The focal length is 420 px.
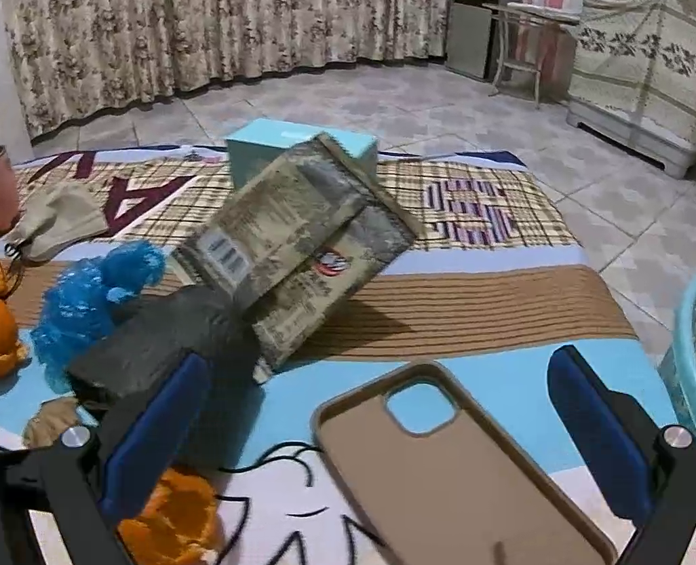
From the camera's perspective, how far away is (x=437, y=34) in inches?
98.68

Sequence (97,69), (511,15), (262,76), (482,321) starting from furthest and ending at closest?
1. (262,76)
2. (511,15)
3. (97,69)
4. (482,321)

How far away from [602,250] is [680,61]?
1065mm

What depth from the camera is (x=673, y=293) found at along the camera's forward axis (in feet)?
2.98

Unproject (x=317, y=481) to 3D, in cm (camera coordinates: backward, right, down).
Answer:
(-17.1, -1.5, 8.9)

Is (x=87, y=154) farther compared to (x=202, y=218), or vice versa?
(x=87, y=154)

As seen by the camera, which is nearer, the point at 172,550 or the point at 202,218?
the point at 172,550

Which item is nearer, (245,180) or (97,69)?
(245,180)

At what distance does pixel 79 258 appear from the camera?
0.28m

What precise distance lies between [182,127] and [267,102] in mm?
467

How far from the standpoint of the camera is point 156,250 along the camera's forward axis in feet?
0.76

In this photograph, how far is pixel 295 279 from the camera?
0.23m

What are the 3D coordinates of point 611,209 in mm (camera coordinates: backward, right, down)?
(-1223, 908, -227)

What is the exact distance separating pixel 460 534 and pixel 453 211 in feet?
0.83

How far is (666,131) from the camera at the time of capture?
1380mm

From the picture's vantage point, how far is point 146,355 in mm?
148

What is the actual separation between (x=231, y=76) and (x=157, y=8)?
624 millimetres

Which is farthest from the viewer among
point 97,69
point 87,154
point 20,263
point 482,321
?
point 97,69

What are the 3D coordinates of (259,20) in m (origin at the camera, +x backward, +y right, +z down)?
(-1.988, -0.528, -1.457)

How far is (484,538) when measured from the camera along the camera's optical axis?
145 mm

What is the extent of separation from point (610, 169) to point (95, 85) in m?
2.53

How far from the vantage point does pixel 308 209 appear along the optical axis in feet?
0.75

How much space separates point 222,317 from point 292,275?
0.06 m
